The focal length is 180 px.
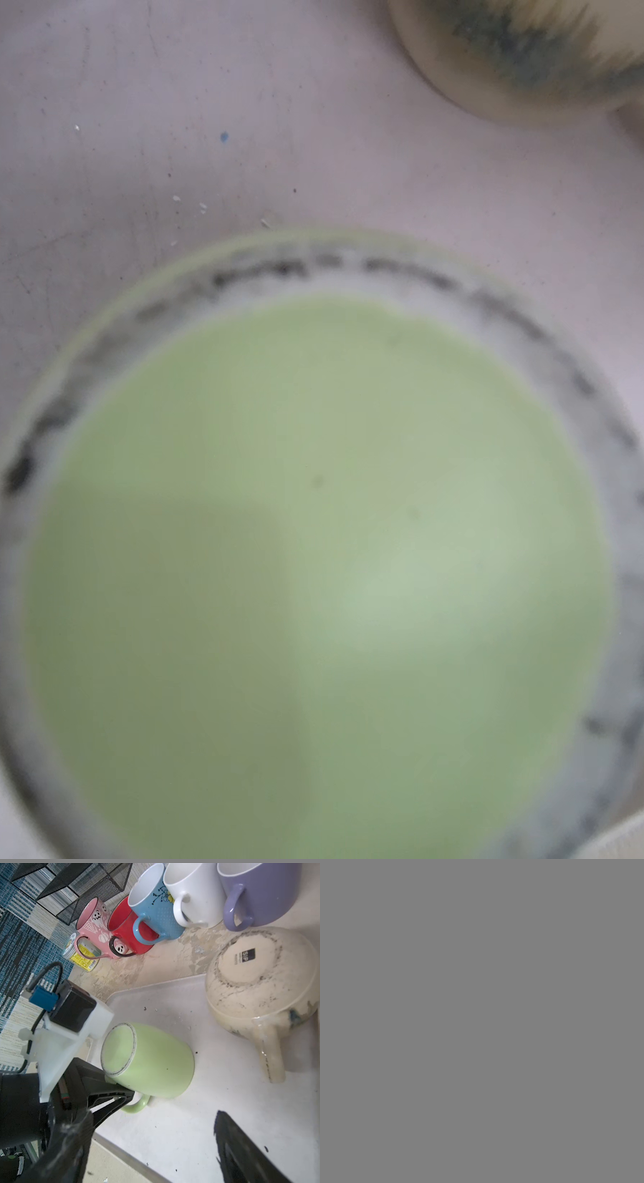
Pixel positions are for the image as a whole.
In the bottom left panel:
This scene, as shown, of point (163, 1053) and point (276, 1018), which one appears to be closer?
point (276, 1018)

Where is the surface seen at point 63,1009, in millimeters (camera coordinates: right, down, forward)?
(-74, -10, 136)

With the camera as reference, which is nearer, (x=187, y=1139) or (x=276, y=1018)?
(x=276, y=1018)

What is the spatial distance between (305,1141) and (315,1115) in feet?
0.077

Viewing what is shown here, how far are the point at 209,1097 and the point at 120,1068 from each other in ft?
0.375

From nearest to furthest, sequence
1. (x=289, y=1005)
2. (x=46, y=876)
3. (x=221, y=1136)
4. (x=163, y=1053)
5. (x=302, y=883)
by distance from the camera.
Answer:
(x=221, y=1136) < (x=289, y=1005) < (x=163, y=1053) < (x=302, y=883) < (x=46, y=876)

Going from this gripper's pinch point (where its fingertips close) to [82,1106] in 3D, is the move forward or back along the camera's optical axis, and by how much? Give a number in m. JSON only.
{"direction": "forward", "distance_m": 0.055}

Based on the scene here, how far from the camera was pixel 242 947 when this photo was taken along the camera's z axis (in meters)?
0.163

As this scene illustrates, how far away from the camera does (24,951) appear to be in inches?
25.13

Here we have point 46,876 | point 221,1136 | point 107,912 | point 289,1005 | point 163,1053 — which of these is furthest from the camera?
point 46,876

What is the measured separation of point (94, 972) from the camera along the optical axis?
1.825 feet

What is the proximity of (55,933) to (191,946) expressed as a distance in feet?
2.115

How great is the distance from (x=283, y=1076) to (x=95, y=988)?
1.589 feet

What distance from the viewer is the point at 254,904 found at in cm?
23.3

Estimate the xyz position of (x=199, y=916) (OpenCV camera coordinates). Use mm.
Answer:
(64, -163, 294)

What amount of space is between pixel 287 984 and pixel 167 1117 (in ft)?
0.659

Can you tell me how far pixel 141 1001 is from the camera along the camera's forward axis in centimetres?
36.3

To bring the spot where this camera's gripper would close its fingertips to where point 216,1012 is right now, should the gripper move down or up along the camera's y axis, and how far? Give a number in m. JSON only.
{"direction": "up", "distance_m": 0.059}

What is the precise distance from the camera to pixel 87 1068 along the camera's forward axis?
7.78 inches

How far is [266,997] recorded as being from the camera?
0.144 m

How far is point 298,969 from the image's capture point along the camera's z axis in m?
0.139

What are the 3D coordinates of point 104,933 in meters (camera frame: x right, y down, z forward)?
(-0.132, -0.199, 0.420)

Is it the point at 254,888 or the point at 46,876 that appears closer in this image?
the point at 254,888

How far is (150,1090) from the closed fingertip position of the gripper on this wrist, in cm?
12.3

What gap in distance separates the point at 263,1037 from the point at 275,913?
189 millimetres

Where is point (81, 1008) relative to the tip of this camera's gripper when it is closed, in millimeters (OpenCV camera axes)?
(-60, -61, 48)

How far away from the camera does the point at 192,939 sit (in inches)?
13.56
